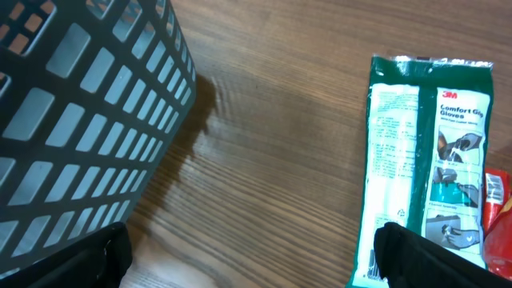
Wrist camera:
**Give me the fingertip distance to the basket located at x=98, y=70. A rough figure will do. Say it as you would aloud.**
One hundred thirty-three millimetres

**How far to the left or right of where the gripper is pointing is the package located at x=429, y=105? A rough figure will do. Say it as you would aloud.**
Two hundred one millimetres to the right

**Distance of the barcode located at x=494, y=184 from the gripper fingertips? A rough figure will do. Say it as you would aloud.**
Three hundred twenty-three millimetres

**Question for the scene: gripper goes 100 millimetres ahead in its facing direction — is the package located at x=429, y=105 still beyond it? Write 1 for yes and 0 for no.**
1

